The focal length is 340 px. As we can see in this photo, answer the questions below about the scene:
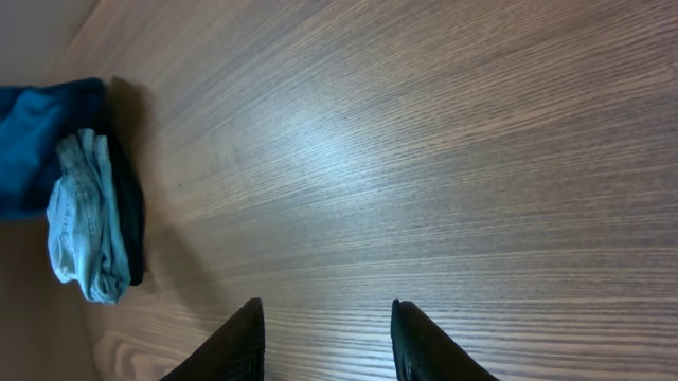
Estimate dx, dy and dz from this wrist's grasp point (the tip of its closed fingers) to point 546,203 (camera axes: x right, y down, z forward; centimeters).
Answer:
(14.1, -2.5, 13.4)

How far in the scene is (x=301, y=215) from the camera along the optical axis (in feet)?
1.161

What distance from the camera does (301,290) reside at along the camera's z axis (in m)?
0.368

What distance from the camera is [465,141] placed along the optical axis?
25.3 cm

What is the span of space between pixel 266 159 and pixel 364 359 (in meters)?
0.227

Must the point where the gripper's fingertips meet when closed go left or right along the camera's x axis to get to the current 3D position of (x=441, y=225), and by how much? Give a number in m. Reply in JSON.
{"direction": "right", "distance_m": 0.084}

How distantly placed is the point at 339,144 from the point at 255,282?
204mm

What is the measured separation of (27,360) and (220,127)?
0.747m

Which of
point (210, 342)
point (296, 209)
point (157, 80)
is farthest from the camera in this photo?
point (157, 80)

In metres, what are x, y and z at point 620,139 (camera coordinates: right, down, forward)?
(0.170, -0.030, 0.203)

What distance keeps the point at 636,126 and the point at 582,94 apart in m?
0.034

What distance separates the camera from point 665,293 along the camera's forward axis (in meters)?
0.200

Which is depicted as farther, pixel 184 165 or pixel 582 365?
pixel 184 165

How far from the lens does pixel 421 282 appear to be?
0.288 meters

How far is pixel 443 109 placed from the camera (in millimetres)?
259

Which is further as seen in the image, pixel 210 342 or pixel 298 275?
pixel 298 275

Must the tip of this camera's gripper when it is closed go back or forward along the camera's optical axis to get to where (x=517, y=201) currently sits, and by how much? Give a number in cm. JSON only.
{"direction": "forward", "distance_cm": 14.4}

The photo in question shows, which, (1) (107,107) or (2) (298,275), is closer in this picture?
(2) (298,275)

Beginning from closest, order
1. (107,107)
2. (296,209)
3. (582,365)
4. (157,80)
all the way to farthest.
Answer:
1. (582,365)
2. (296,209)
3. (157,80)
4. (107,107)

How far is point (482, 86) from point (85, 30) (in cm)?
66.1

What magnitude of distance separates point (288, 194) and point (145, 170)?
29.6 cm

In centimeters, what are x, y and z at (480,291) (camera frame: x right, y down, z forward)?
(11.0, 7.8, 26.1)

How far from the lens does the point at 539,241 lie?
233mm

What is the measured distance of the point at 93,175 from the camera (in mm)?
522

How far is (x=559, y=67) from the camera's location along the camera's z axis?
0.214 m

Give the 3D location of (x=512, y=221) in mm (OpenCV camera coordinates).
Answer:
(125, 23, 242)

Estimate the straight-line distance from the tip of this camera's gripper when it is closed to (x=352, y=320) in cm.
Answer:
25.8
